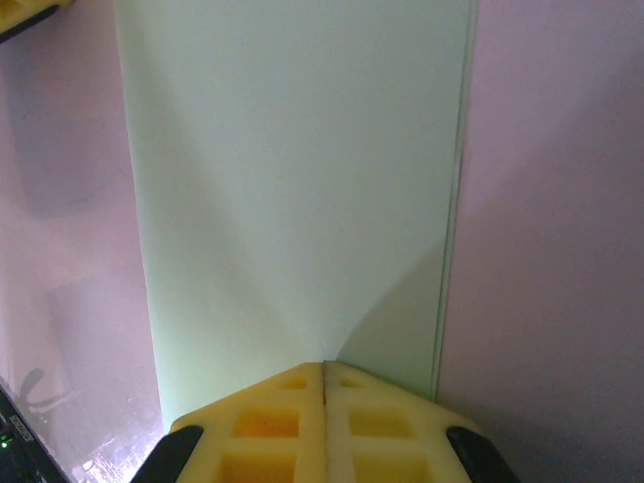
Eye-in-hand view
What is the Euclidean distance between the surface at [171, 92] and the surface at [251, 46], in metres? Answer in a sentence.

The surface at [251, 46] lies at a distance from the surface at [171, 92] of about 0.032 metres.

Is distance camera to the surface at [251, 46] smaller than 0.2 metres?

Yes

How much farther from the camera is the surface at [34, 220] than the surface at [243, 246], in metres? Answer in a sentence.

From the camera, the surface at [34, 220] is more distant than the surface at [243, 246] by 0.098 metres.

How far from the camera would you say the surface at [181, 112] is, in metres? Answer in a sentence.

Along the camera's viewing axis, the surface at [181, 112] is 0.102 metres out.

